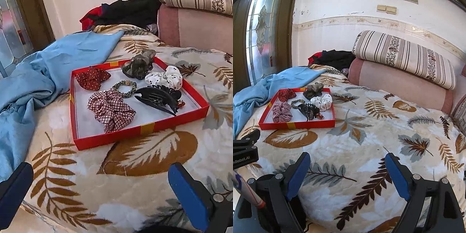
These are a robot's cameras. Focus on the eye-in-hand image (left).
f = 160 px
Say the depth of the leaf-print blanket at (232, 151).

223 mm

Would you say the dark olive scrunchie at (138, 64) lies more than 200 mm from where the camera is?

Yes

What distance is there between the red tray at (144, 129) and the plaid scrunchie at (111, 110)?

67 mm

Is it more than 100 mm from the camera to the bed at (154, 177)?

Yes

For the red tray at (144, 129) and the red dotted scrunchie at (93, 77), which is farther from the camera?

The red dotted scrunchie

